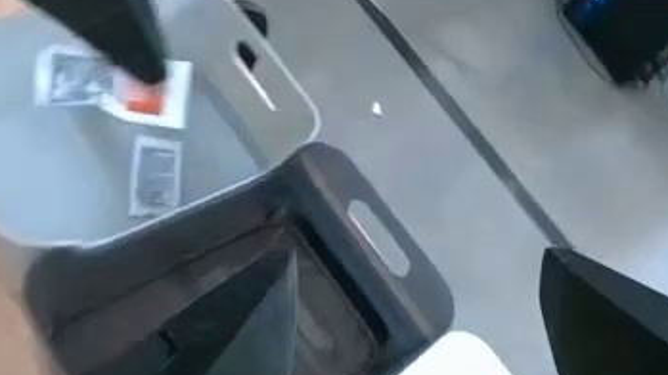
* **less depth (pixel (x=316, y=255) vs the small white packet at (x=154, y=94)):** the small white packet at (x=154, y=94)
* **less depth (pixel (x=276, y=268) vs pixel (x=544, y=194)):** pixel (x=276, y=268)
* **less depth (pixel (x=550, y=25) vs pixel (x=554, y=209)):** pixel (x=554, y=209)
